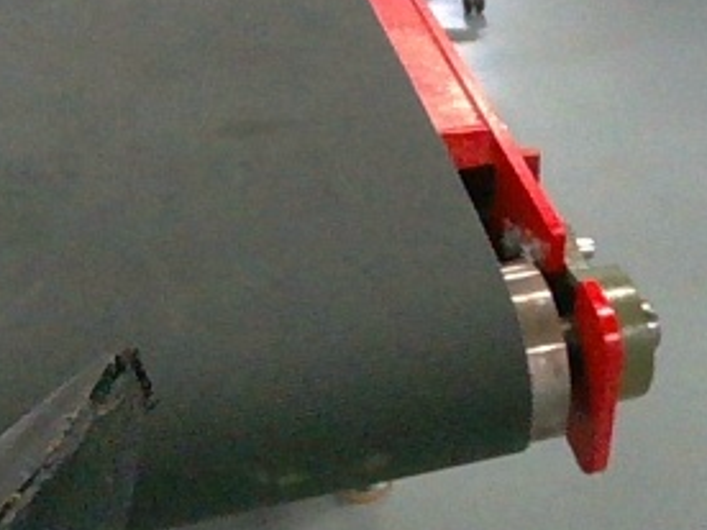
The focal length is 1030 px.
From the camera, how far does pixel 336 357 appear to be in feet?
1.452

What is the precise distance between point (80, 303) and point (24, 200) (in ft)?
0.308

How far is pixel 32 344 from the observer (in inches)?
17.73

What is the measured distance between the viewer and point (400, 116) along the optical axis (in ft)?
1.932

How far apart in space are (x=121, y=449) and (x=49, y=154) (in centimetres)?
49.6

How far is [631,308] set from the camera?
0.462 m

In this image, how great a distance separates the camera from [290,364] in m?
0.439

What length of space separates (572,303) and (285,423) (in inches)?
5.57

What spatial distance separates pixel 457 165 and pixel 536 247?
0.250ft

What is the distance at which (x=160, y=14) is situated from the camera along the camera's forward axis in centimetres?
72.4

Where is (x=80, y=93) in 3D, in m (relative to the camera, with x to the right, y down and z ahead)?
(-0.161, -0.103, 0.626)

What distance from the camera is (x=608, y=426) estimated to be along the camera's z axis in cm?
46.3

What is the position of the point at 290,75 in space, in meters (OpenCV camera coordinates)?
(-0.038, -0.118, 0.636)

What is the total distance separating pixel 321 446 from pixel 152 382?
7.4 cm

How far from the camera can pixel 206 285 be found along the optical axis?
1.559 ft

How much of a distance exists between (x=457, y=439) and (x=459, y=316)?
2.10 inches

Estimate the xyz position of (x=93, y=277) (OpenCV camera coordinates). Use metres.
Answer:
(-0.116, 0.005, 0.482)

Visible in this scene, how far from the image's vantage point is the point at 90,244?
502mm
